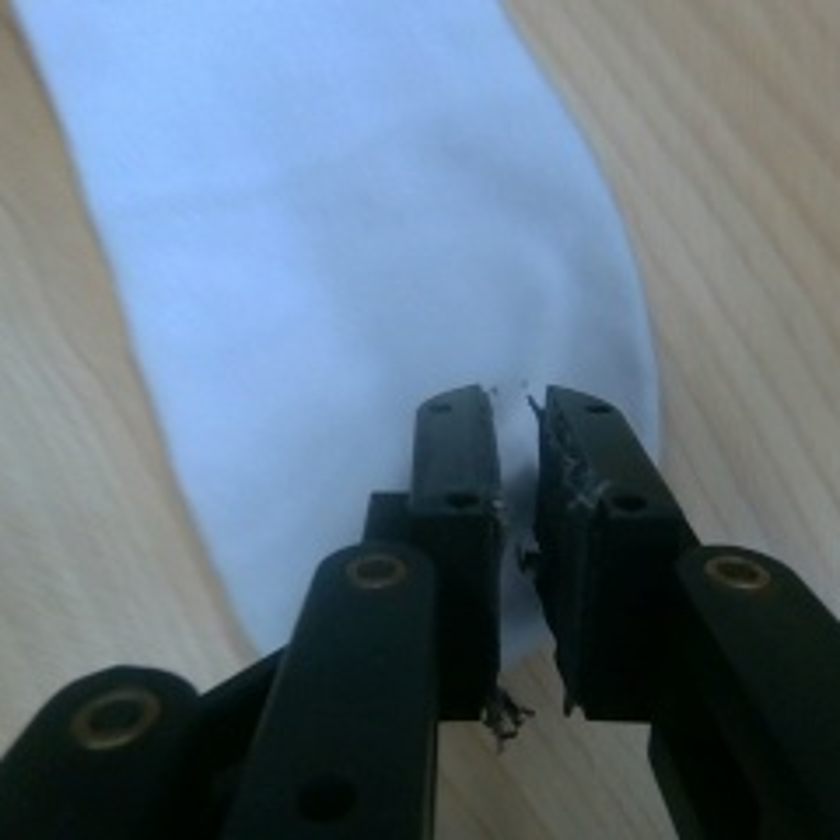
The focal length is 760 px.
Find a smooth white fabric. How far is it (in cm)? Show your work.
Pixel: (351, 204)
Edge pixels: (130, 329), (597, 169)
Size in pixels = sqrt((597 - 130)^2 + (329 - 169)^2) = 494 px
Real size ≈ 8.5 cm
Depth = focal length * real size / size in pixels = 760 * 8.5 / 494 = 13.1 cm
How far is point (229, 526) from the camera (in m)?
0.117
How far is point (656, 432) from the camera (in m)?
0.127
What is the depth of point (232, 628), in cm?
11.4
